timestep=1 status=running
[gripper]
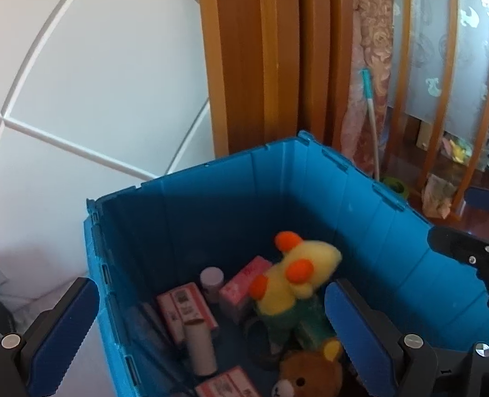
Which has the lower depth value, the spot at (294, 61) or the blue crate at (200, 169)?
The blue crate at (200, 169).
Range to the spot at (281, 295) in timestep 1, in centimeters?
45.9 cm.
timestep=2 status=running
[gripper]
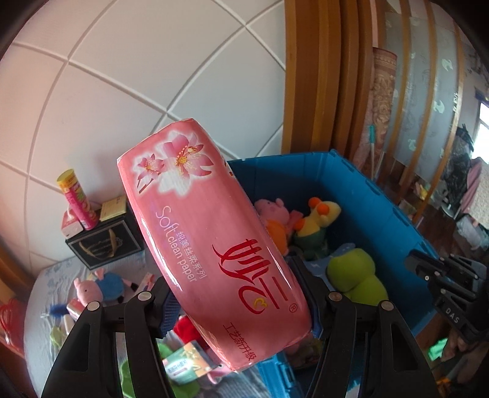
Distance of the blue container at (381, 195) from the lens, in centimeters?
38.8 cm.
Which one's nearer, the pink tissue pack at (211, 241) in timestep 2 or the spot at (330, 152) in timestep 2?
The pink tissue pack at (211, 241) in timestep 2.
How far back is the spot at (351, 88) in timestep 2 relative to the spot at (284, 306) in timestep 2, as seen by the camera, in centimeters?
51.9 cm.
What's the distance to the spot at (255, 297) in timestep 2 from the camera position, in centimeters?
7.7 cm.
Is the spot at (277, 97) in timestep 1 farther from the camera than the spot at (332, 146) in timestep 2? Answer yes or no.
No.
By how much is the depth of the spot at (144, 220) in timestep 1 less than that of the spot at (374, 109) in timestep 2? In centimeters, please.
32.6 cm.
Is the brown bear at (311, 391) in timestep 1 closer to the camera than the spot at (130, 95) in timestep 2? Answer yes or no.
Yes.
